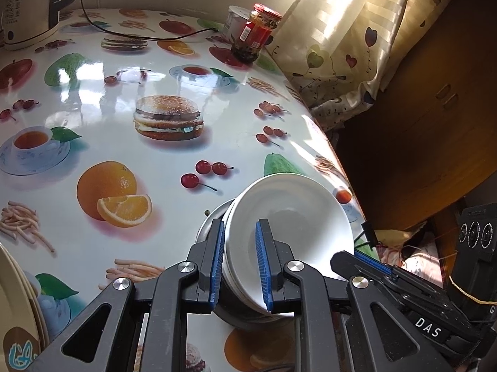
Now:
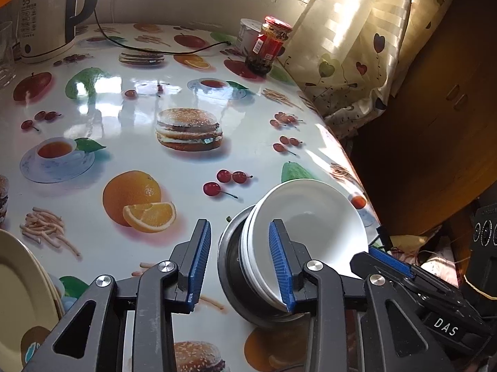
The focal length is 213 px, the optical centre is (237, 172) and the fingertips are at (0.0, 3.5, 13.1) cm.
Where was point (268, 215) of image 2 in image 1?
[247, 211]
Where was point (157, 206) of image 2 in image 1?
[132, 199]
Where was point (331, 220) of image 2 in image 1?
[315, 217]
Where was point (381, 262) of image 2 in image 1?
[362, 261]
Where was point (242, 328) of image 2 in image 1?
[220, 329]
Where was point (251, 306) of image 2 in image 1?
[228, 306]
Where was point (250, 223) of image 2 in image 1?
[228, 218]
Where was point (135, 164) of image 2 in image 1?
[112, 154]
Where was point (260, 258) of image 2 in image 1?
[237, 256]
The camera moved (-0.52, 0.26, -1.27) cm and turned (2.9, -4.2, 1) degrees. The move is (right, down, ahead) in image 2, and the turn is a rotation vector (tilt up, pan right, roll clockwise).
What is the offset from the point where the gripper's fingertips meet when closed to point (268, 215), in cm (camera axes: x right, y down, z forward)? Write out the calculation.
Same point in image 1: (247, 211)
Lens distortion: small
With the camera's turn undone = (247, 211) rotated by (-2.9, 4.2, -1) degrees = (264, 222)
Parallax in y = 222 - 215 = 7 px, too small to triangulate
Depth by eye: about 15.8 cm
Right of the camera = (x - centre x) * depth / focal length = (268 - 237) * 15.8 / 213 = 2.3 cm
Down from the camera = (y - centre y) * depth / focal length = (215 - 172) * 15.8 / 213 = 3.2 cm
From the fingertips = (right, down, depth) - fingertips = (2.3, 3.2, 15.8) - (0.0, 3.5, 13.1) = (2.3, -0.3, 2.7) cm
Would closing now pinch that exact spot? no
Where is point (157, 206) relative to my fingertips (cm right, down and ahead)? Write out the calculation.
Same point in image 1: (132, 199)
Lens distortion: too large to triangulate
Depth by eye: about 20.9 cm
Right of the camera: about -8.3 cm
Down from the camera: about 3.6 cm
From the fingertips = (right, down, depth) - fingertips = (-8.3, 3.6, 20.9) - (0.0, 3.5, 13.1) = (-8.3, 0.1, 7.8) cm
Would closing now pinch that exact spot? no
